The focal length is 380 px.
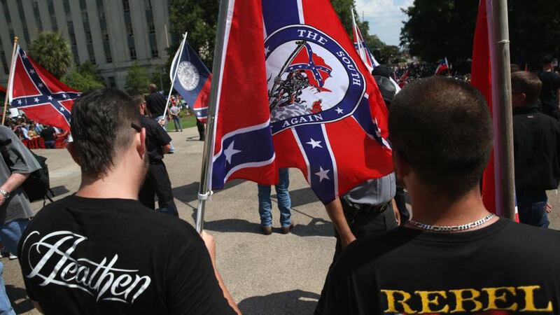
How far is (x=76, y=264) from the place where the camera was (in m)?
1.33

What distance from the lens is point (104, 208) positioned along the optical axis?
4.44 feet

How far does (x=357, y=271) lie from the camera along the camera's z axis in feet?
3.63

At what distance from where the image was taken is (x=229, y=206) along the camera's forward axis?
20.8 ft

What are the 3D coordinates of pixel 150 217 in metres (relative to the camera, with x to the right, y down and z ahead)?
(-0.46, 0.21, 1.36)

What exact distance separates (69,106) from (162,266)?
6.63 metres

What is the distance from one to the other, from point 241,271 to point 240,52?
2.70m

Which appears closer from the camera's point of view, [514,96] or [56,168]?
[514,96]

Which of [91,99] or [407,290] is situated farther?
[91,99]

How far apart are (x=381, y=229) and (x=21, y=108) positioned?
6.49 metres

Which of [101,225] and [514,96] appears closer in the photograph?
[101,225]

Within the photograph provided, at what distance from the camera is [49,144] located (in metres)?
15.3

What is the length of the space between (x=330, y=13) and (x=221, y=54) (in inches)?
31.6

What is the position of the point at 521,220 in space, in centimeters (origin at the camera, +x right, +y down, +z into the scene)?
(194, 51, 308)

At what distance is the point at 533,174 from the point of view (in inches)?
115

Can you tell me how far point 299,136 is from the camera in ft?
7.93

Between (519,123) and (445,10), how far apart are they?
36.4 meters

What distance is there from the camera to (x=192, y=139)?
14430mm

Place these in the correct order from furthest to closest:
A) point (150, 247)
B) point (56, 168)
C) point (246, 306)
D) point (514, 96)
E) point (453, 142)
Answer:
point (56, 168), point (246, 306), point (514, 96), point (150, 247), point (453, 142)

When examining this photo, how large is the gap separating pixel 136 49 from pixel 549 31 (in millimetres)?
50401

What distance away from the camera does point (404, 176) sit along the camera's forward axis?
1194mm

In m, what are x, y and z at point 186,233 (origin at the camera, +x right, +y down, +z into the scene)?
(-0.33, 0.27, 1.36)

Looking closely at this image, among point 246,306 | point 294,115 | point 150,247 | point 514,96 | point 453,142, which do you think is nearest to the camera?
point 453,142
